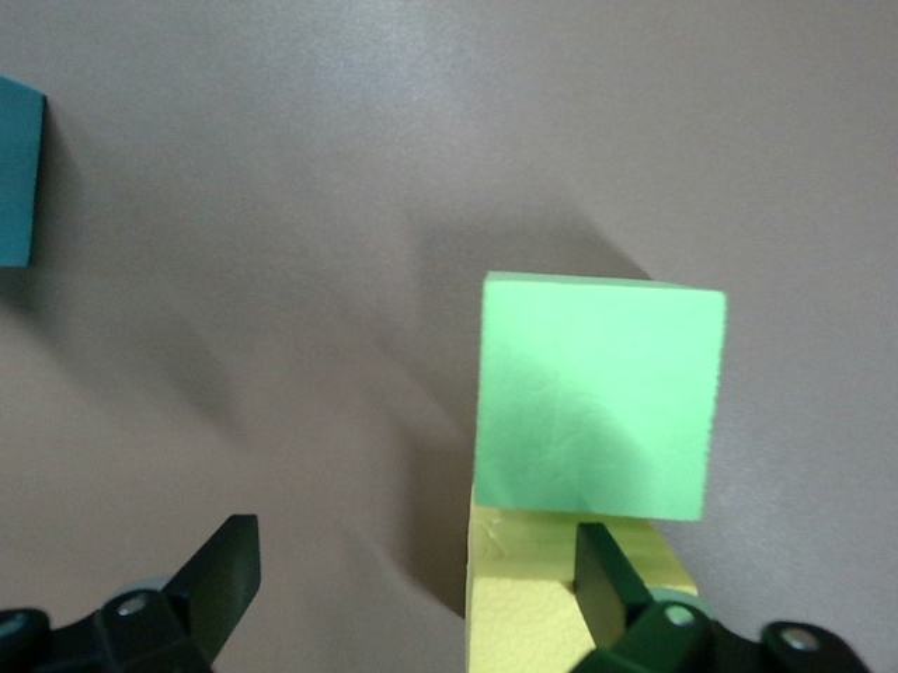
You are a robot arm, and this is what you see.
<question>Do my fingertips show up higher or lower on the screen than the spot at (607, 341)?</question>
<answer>The fingertips are lower in the image.</answer>
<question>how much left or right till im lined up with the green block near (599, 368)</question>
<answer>Looks like 46 mm to the right.</answer>
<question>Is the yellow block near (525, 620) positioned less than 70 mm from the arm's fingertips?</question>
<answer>yes</answer>
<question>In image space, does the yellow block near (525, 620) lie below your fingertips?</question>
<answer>Yes.</answer>
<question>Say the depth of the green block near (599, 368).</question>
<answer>Looks like 134 mm.</answer>
